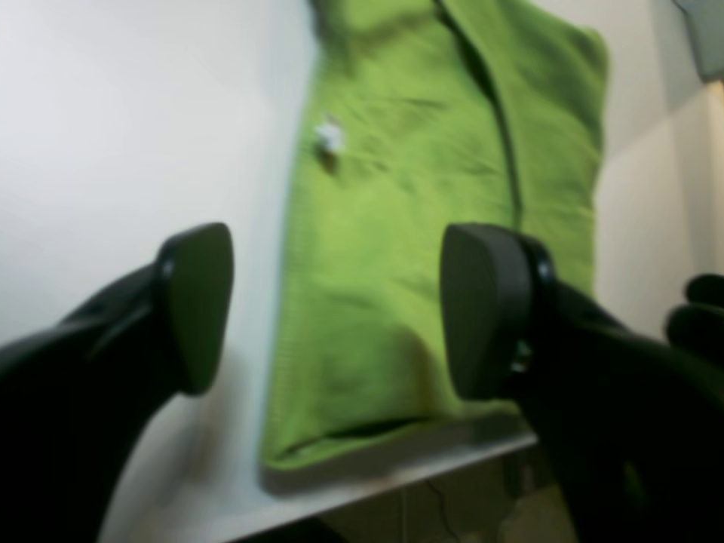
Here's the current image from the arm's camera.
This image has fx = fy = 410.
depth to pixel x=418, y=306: 18.0 centimeters
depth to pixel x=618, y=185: 34.2 centimeters
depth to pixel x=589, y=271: 25.6 centimeters
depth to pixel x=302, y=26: 18.9 centimeters
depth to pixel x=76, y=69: 13.6 centimeters
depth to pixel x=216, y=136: 15.8 centimeters
